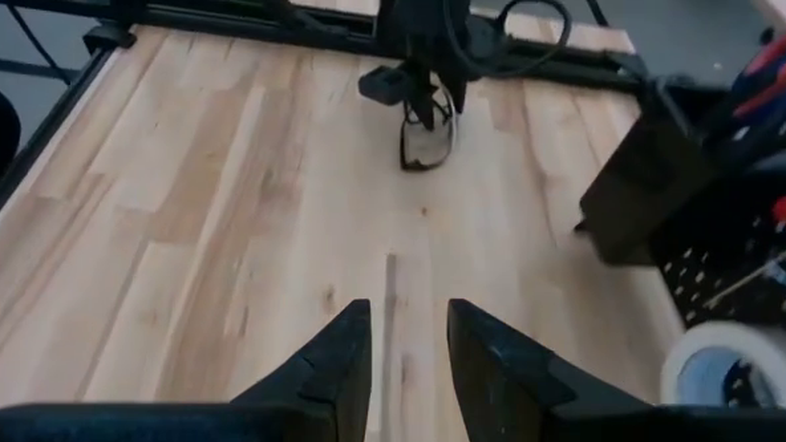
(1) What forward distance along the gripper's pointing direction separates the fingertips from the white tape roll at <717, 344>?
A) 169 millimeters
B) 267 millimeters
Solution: A)
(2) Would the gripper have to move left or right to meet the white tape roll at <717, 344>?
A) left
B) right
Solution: B)
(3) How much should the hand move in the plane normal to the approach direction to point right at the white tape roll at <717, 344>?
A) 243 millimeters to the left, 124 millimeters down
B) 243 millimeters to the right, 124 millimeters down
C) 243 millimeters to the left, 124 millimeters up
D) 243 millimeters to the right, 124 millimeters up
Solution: B)
